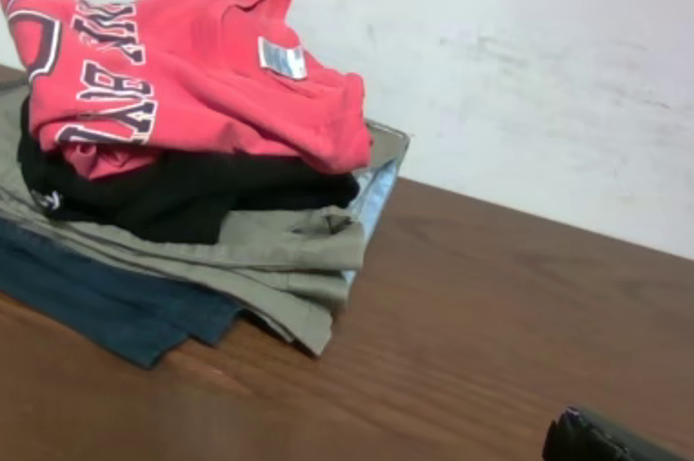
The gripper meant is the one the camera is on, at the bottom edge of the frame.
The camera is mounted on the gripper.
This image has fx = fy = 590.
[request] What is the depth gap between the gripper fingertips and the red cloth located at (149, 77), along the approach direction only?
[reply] 29.1 cm
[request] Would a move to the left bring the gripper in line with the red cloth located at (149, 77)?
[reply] yes
